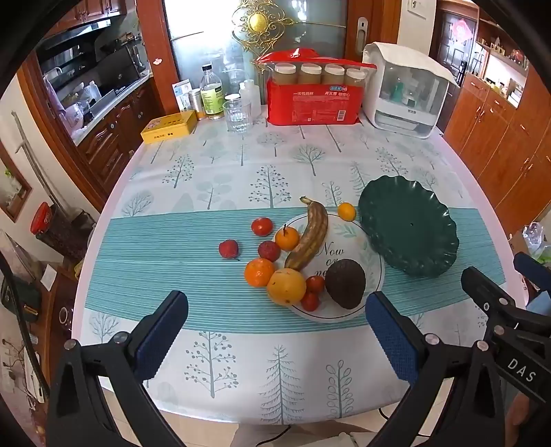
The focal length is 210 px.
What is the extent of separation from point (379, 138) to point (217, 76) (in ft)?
1.82

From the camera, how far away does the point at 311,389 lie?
0.24 meters

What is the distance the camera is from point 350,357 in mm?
259

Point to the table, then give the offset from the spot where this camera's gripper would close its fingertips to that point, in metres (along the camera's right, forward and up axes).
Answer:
(241, 378), offset (-0.047, 0.120, -0.175)

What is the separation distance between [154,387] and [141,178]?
0.51 meters

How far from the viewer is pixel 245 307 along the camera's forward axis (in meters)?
0.31

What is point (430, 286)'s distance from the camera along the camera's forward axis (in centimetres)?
30.5

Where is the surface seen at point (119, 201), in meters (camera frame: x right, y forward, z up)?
(-0.408, 0.447, 0.083)

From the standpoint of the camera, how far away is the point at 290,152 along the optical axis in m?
0.50

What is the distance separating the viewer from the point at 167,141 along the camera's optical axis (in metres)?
0.58

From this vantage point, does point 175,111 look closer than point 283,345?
No

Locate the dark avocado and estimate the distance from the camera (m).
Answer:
(345, 283), 0.277 m

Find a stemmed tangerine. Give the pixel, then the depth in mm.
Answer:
(287, 238), 337 mm

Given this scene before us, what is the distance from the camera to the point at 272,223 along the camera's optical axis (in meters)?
0.39

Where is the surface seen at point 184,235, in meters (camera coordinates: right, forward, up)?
(-0.174, 0.383, -0.004)

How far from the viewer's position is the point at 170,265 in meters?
0.35

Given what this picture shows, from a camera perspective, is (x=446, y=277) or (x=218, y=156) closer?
(x=446, y=277)

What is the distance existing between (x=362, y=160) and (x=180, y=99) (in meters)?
0.65

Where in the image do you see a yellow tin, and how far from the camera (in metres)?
(170, 126), 0.550 metres

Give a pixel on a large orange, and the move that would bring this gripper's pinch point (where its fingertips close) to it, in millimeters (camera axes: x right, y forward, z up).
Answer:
[287,286], offset (17, 146, -37)

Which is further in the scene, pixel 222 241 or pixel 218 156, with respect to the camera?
pixel 218 156

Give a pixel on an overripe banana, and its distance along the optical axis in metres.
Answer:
[312,236], 0.335 metres

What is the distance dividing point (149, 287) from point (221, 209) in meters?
0.21
